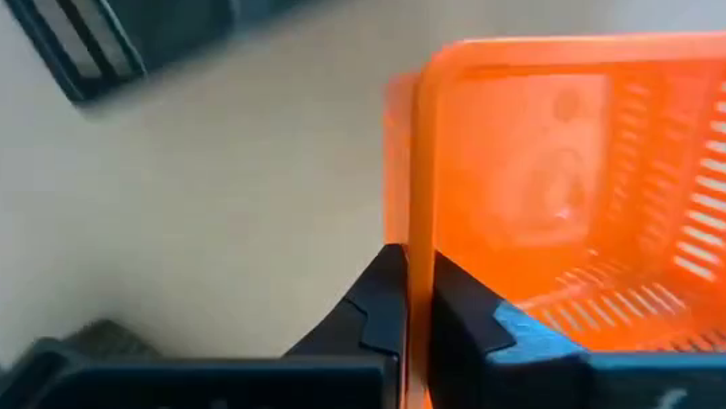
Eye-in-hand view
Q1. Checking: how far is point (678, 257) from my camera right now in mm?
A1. Looks like 177 mm.

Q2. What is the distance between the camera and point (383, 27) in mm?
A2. It's about 232 mm away.

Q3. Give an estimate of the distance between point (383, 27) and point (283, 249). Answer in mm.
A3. Estimated: 136 mm.

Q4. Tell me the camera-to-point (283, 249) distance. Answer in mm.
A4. Approximately 257 mm.

